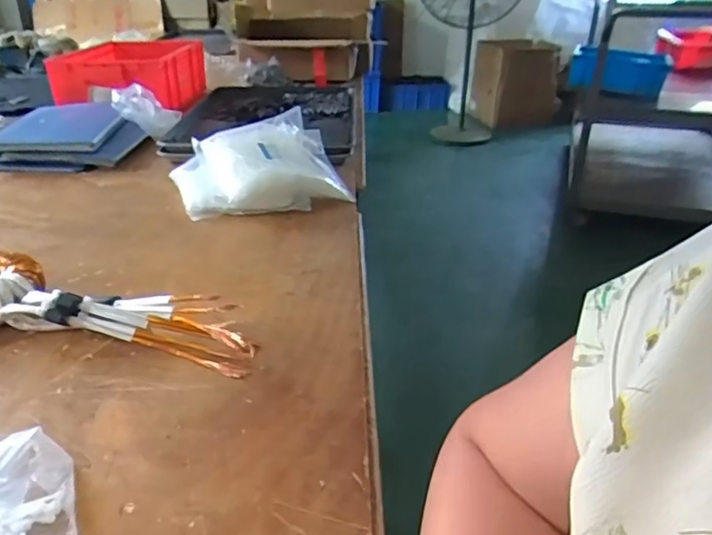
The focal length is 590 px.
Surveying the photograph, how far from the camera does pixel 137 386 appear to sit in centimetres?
57.3

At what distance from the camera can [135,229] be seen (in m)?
0.877

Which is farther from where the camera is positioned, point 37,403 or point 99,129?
point 99,129

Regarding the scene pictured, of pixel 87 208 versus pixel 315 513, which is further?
pixel 87 208

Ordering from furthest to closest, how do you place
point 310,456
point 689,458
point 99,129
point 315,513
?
point 99,129 > point 310,456 > point 315,513 > point 689,458

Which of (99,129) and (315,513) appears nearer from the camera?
(315,513)

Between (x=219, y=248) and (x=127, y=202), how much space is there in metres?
0.241

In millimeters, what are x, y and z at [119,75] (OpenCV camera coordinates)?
(-542, -440, 1328)

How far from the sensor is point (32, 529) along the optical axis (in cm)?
42.3

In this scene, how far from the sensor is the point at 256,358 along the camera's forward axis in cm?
61.7

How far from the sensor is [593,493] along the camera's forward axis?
0.238 metres

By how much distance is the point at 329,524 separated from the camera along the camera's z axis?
43.8cm

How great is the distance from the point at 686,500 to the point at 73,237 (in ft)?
2.804

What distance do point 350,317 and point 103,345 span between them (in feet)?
0.905

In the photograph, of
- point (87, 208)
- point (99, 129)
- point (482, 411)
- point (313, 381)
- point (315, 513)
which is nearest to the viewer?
point (482, 411)

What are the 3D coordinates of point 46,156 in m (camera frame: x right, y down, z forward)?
(-0.597, -0.215, 1.111)

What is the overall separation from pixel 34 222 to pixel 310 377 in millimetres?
592

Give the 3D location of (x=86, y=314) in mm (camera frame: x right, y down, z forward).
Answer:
(-290, 50, 619)

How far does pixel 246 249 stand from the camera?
855 millimetres

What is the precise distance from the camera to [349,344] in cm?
63.8

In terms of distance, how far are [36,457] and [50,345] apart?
184 mm

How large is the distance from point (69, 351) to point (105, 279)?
0.487 ft

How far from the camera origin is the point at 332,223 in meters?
0.945
